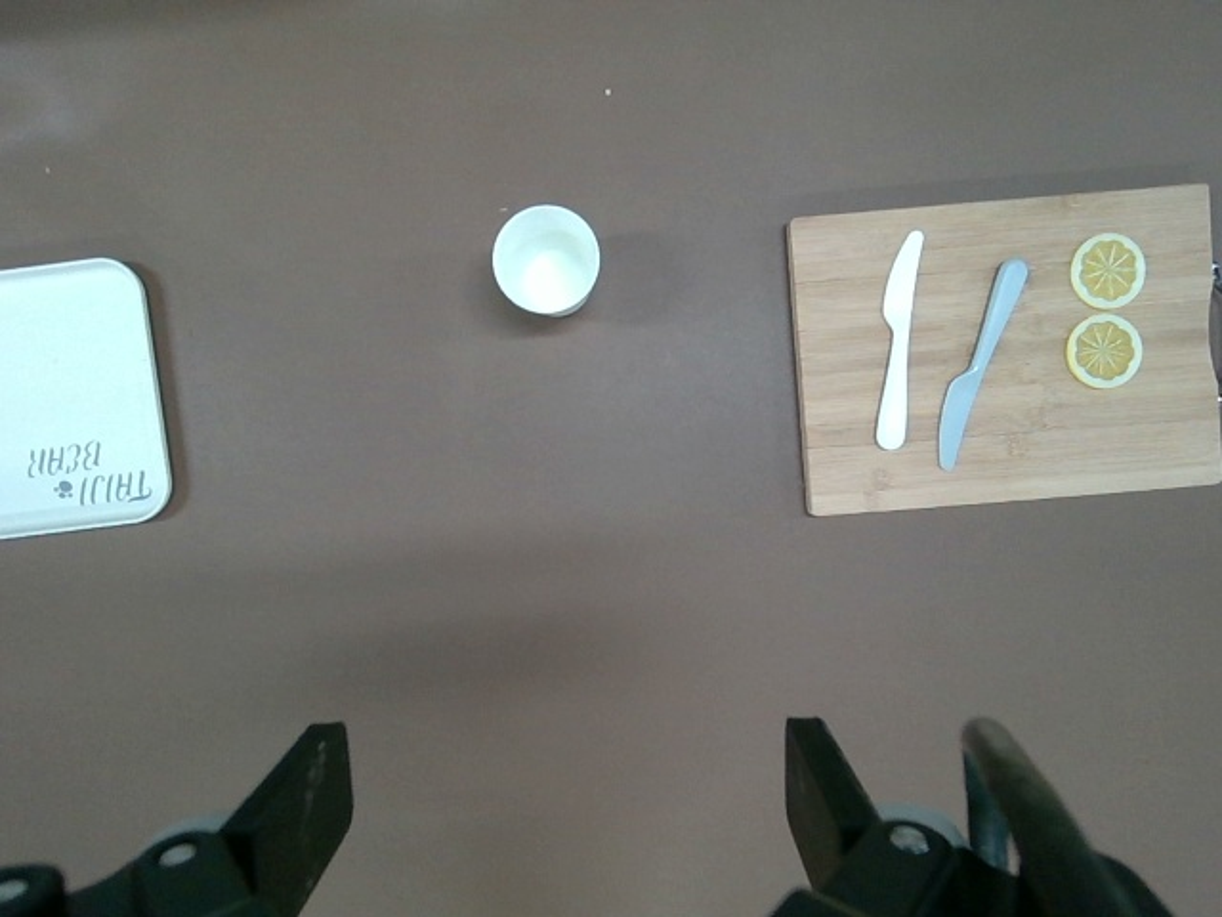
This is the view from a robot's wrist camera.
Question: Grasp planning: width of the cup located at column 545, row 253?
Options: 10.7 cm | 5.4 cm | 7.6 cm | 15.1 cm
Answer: 7.6 cm

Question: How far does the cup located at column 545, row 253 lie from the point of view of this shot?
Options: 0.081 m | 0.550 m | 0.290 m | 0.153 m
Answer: 0.550 m

